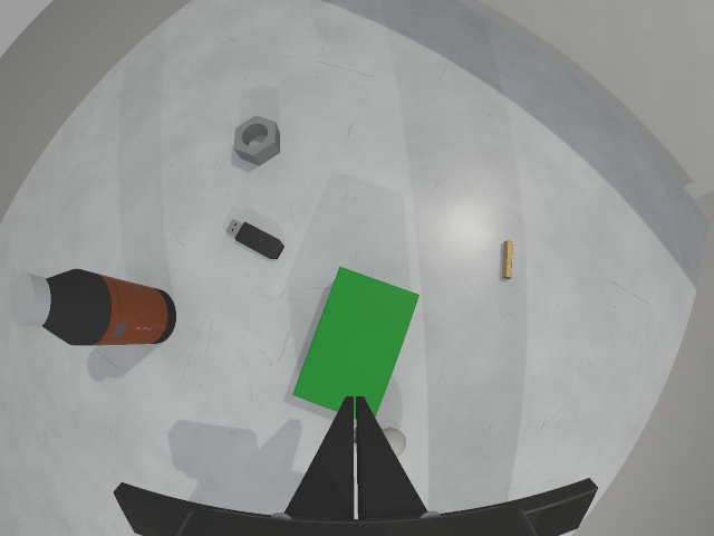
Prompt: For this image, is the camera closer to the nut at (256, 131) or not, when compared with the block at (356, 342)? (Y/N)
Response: N

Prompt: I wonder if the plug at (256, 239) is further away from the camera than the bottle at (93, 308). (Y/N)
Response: Y

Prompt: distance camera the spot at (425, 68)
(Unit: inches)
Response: about 12.0 in

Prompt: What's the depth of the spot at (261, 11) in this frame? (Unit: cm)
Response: about 32.7 cm

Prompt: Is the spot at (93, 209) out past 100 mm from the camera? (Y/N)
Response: Y

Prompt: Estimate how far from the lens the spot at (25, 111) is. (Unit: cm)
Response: about 119.5 cm

